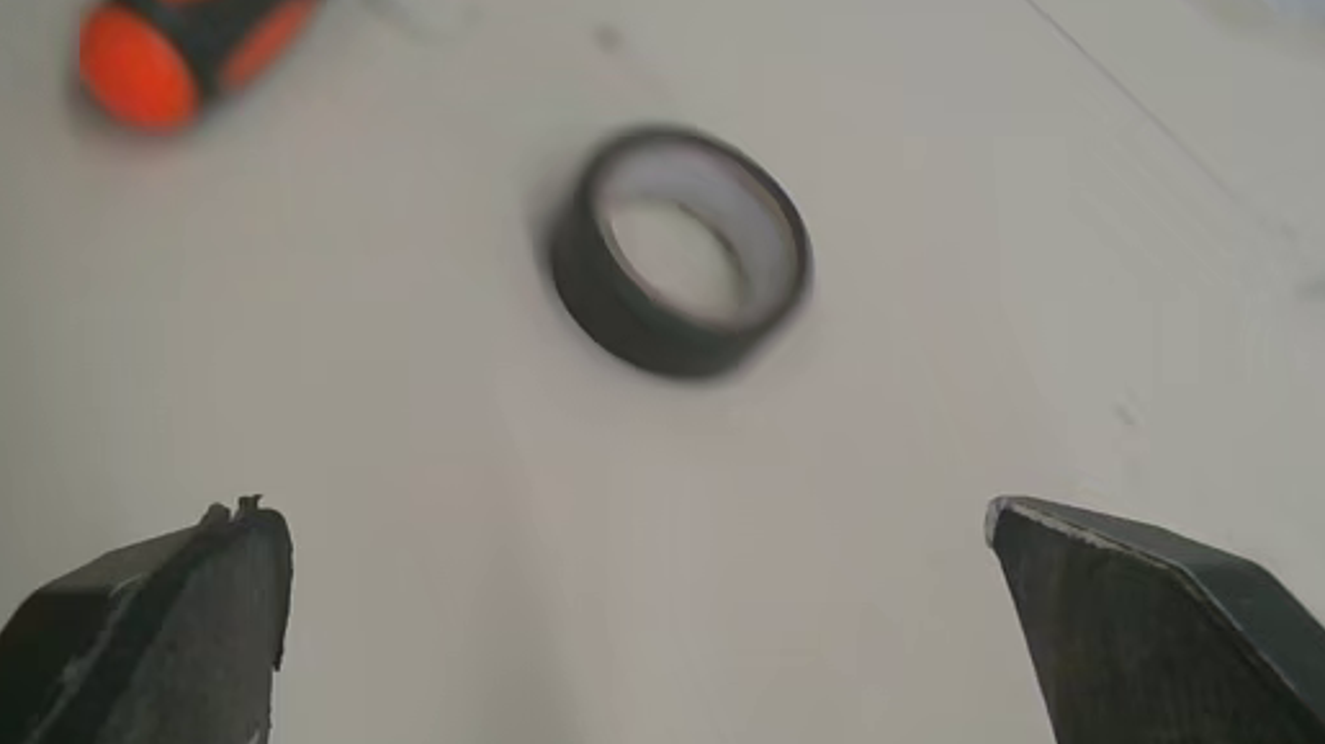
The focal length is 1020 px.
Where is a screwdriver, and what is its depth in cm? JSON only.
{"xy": [204, 14], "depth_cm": 17.4}
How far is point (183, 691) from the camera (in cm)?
7.0
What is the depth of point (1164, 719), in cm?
7.2
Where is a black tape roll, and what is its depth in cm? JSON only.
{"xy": [685, 168], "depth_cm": 20.4}
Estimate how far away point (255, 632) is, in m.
0.09
